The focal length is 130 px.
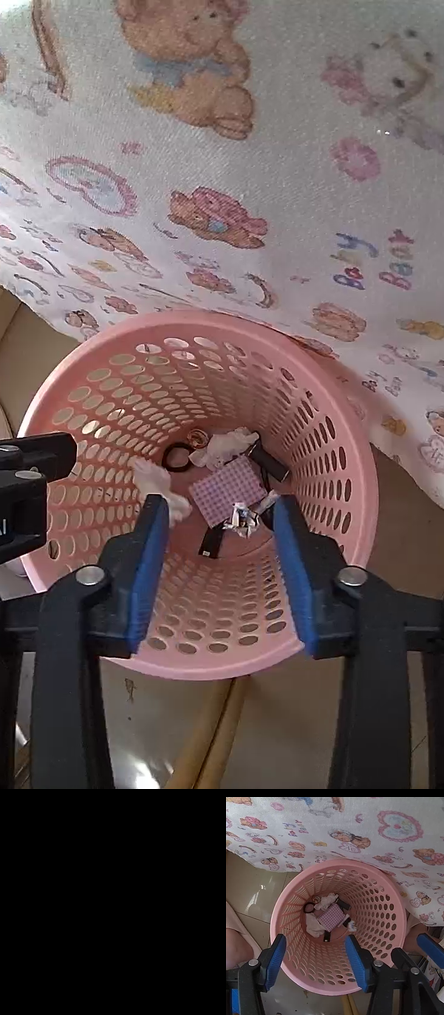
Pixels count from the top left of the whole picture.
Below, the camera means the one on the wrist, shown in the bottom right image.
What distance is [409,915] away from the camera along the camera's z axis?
1.563ft

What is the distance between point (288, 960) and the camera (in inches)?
8.07

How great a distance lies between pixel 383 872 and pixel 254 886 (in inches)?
14.50

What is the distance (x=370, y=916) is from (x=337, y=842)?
0.830 ft

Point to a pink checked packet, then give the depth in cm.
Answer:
(330,919), 38.9 cm

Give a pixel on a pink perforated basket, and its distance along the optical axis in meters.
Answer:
(386, 927), 0.283 meters

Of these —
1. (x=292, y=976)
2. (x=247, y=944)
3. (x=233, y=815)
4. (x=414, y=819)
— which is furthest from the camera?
(x=247, y=944)

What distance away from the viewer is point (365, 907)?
350 millimetres

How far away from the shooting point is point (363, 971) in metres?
0.076

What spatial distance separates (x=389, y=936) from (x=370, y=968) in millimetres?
215

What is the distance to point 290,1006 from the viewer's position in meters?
0.412

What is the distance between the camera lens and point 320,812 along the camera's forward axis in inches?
2.90

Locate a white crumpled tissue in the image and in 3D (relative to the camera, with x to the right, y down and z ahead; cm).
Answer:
[313, 927], at (-6.4, 6.6, 40.1)

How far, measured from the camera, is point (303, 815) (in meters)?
0.080

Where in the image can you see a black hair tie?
[308,908]

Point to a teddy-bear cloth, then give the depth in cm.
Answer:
[337,812], 7.0 cm

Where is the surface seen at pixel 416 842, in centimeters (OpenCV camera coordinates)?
(6.1, -4.4, 7.5)

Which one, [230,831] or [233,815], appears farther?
[230,831]

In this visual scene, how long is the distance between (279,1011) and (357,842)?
2.114 feet

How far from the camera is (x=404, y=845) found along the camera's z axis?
8.7 centimetres

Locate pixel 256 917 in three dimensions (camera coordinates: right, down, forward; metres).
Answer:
(-0.249, 0.038, 0.371)

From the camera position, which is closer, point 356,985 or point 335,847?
point 335,847
